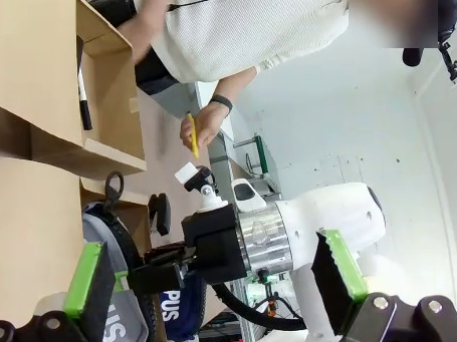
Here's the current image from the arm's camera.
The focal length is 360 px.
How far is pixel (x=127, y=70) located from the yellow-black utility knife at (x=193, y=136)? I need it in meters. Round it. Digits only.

0.39

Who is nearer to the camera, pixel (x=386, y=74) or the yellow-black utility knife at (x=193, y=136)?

yellow-black utility knife at (x=193, y=136)

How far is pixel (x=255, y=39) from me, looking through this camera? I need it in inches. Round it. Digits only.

35

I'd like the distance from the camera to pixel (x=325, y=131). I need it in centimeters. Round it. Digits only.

389

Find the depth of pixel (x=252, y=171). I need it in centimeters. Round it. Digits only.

255

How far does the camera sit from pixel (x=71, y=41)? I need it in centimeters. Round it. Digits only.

43

